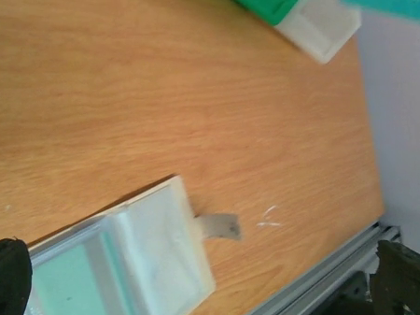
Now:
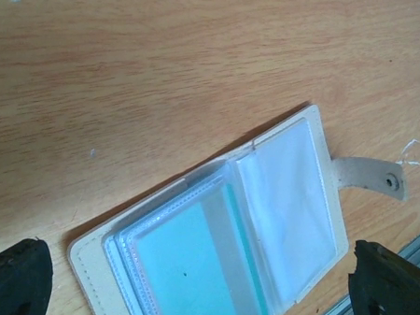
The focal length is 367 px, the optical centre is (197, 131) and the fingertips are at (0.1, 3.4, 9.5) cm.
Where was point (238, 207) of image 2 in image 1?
[114, 249]
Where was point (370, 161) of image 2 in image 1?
[221, 215]
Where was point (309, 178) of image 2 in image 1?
[175, 230]
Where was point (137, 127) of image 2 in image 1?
[42, 191]
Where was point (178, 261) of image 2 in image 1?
[63, 288]
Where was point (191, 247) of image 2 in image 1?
[74, 278]
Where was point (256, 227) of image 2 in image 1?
[129, 265]
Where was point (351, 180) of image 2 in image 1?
[210, 232]
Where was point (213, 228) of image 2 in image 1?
[92, 264]
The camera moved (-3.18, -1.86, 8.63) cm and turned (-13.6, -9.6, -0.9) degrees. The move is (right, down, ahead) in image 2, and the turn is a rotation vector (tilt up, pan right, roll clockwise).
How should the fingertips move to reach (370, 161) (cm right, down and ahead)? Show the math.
Match in image 1: (221, 215)
Lens distortion: small
With the camera's turn undone = (221, 215) rotated by (13.6, 9.6, 0.9) degrees = (282, 128)
Shift in x = 282 − 370 = -88 px
Pixels from centre = 282 − 197 = 85 px
Depth = (focal length × move right − pixels from centre × move ahead) ÷ shift = (367 × (-3.18) − 85 × 8.63) ÷ (-88) = (-1167.06 − 733.55) ÷ (-88) = -1900.61 ÷ (-88) = 21.6 cm
Right of the camera = (x − centre x) × depth ÷ focal length = (370 − 197) × 21.6 ÷ 367 = 10.2 cm
Down from the camera = (y − centre y) × depth ÷ focal length = (161 − 131) × 21.6 ÷ 367 = 1.8 cm
Offset = (right, down, depth) − fingertips = (10.2, 1.8, 21.6) − (0.1, 3.4, 9.5) = (10.1, -1.6, 12.1) cm
Would closing now pinch that exact spot? no
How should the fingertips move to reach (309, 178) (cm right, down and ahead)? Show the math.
Match in image 1: (175, 230)
Lens distortion: small
With the camera's turn undone = (175, 230) rotated by (13.6, 9.6, 0.9) degrees = (236, 141)
Shift in x = 236 − 309 = -73 px
Pixels from centre = 236 − 197 = 39 px
Depth = (focal length × move right − pixels from centre × move ahead) ÷ shift = (367 × (-3.18) − 39 × 8.63) ÷ (-73) = (-1167.06 − 336.57) ÷ (-73) = -1503.63 ÷ (-73) = 20.6 cm
Right of the camera = (x − centre x) × depth ÷ focal length = (309 − 197) × 20.6 ÷ 367 = 6.3 cm
Down from the camera = (y − centre y) × depth ÷ focal length = (178 − 131) × 20.6 ÷ 367 = 2.6 cm
Offset = (right, down, depth) − fingertips = (6.3, 2.6, 20.6) − (0.1, 3.4, 9.5) = (6.2, -0.8, 11.1) cm
Would closing now pinch that exact spot? no
